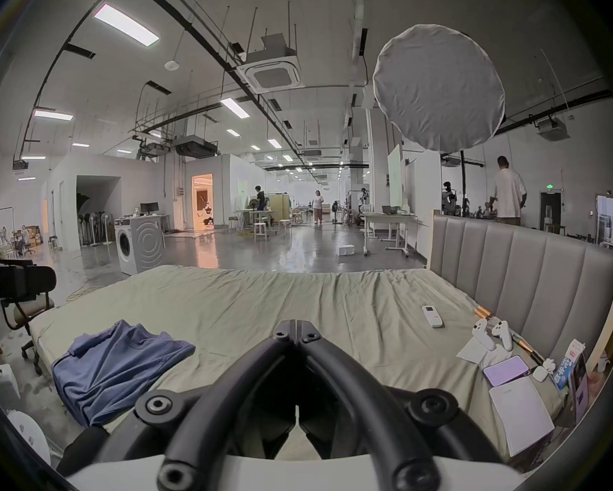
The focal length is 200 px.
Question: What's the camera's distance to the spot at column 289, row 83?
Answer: Maybe 292.0 cm.

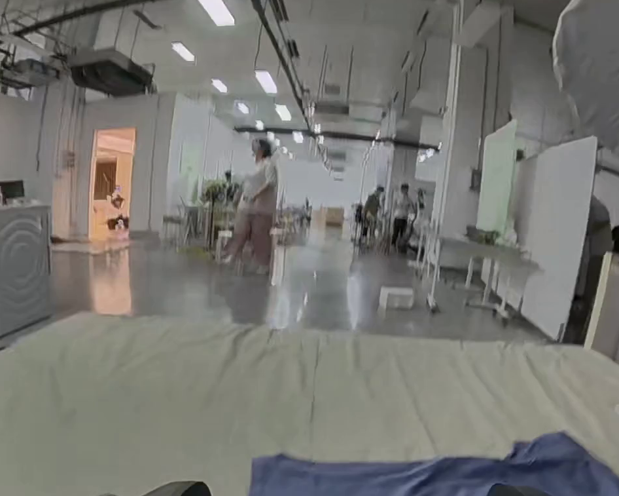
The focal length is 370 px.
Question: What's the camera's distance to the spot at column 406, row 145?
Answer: Maybe 776.6 cm.

